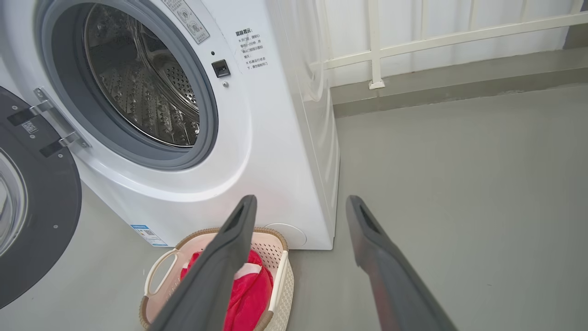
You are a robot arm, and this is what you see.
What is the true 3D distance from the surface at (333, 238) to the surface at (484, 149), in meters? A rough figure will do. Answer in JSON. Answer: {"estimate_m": 0.58}
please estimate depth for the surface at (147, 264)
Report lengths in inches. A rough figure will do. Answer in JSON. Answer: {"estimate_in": 29}
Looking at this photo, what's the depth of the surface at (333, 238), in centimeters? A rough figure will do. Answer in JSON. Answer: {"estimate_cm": 59}
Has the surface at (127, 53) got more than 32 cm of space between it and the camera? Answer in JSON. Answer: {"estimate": true}
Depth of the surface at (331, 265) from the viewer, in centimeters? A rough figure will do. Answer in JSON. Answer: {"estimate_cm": 54}
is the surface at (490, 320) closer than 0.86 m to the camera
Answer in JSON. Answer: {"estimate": true}
